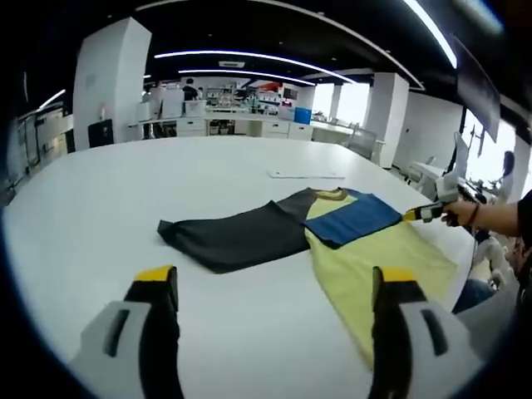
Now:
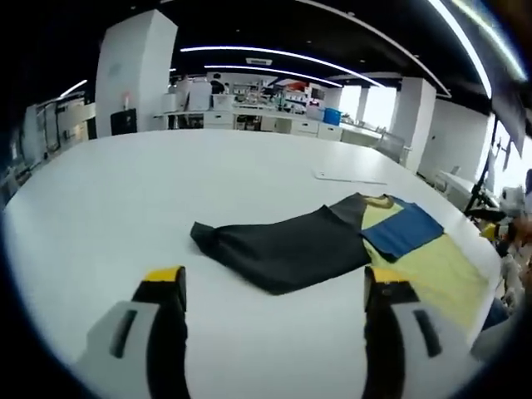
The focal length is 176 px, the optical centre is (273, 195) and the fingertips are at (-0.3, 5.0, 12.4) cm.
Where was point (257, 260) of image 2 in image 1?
[206, 248]
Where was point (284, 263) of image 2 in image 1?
[230, 250]
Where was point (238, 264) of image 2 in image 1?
[192, 252]
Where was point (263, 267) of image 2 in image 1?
[212, 253]
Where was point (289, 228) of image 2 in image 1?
[238, 221]
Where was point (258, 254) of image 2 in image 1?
[207, 243]
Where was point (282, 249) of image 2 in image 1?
[228, 238]
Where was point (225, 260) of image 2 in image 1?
[183, 249]
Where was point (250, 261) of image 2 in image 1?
[201, 249]
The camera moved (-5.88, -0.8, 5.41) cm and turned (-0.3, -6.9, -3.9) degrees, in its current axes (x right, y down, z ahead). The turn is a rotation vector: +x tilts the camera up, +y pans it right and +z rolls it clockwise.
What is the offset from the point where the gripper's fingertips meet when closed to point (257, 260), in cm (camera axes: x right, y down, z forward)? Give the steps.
Same point in image 1: (206, 248)
Lens distortion: too large to triangulate
Depth: about 21.1 cm
Right of the camera: about -2.0 cm
Down from the camera: about 8.2 cm
From the fingertips = (right, down, depth) - fingertips = (-2.0, 8.2, 21.1) - (-0.3, 5.0, 12.4) = (-1.7, 3.2, 8.7) cm
Between the fingers? no
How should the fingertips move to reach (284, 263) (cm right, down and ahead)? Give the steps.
Same point in image 1: (230, 250)
Lens distortion: too large to triangulate
Depth: about 21.5 cm
Right of the camera: about 1.5 cm
Down from the camera: about 8.8 cm
From the fingertips = (right, down, depth) - fingertips = (1.5, 8.8, 21.5) - (-0.3, 5.0, 12.4) = (1.8, 3.8, 9.1) cm
Between the fingers? no
